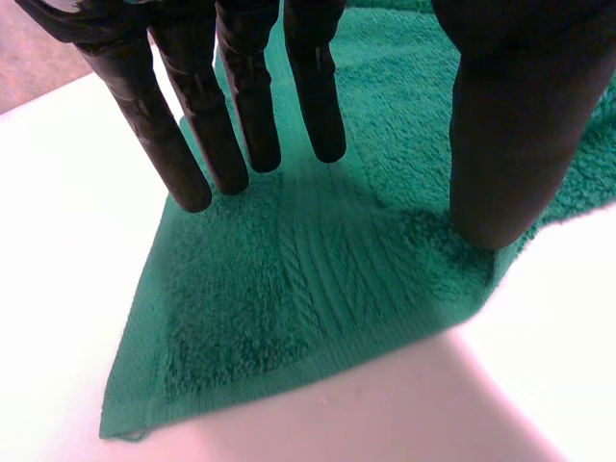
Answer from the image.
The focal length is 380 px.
In three-dimensional space, how far apart are pixel column 38, row 89 and pixel column 15, row 107? 4.4 cm
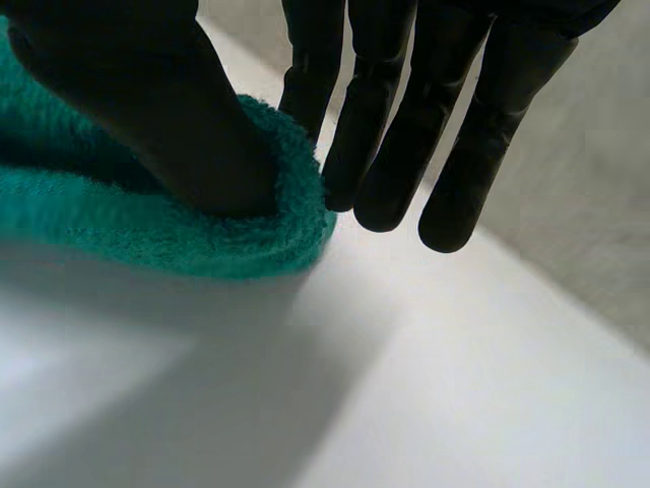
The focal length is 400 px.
In three-dimensional space, how far apart are pixel column 243, row 45 and pixel column 571, row 80? 52.8 cm
